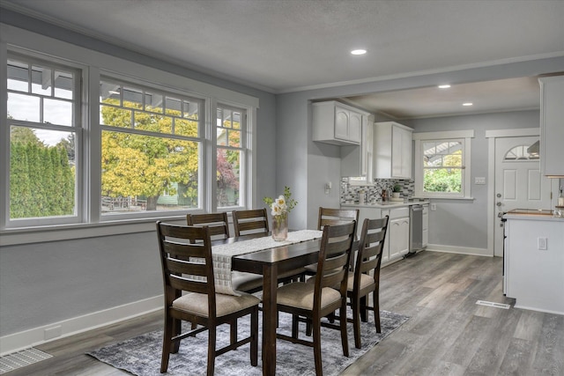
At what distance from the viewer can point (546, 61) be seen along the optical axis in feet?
13.1

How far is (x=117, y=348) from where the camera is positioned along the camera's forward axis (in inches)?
122

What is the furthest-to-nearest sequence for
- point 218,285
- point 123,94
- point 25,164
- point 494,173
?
point 494,173
point 123,94
point 25,164
point 218,285

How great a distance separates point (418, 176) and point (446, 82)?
3600 mm

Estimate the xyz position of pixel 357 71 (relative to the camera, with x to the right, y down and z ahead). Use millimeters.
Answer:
(820, -1266, 4691)

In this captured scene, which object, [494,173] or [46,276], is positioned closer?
[46,276]

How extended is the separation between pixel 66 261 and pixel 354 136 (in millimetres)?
3936

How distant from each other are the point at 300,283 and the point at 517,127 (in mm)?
5655

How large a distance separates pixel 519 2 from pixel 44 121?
348 centimetres

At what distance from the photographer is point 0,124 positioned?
2.98 m

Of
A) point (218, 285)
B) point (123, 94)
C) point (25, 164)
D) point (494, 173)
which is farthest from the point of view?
point (494, 173)

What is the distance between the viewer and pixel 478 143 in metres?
7.32

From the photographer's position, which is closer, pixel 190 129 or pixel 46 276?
pixel 46 276

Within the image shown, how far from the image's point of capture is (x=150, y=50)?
396 cm

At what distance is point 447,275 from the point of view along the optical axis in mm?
5727

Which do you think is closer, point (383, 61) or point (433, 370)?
point (433, 370)

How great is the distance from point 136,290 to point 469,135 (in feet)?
19.6

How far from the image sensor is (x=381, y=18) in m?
3.13

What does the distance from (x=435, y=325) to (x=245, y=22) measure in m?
2.94

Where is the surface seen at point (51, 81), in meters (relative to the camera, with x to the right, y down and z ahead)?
(-1.80, -0.83, 3.36)

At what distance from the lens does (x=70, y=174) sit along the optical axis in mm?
3480

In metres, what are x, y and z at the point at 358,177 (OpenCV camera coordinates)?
(1.13, -0.16, 6.38)

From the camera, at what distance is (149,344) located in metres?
3.17
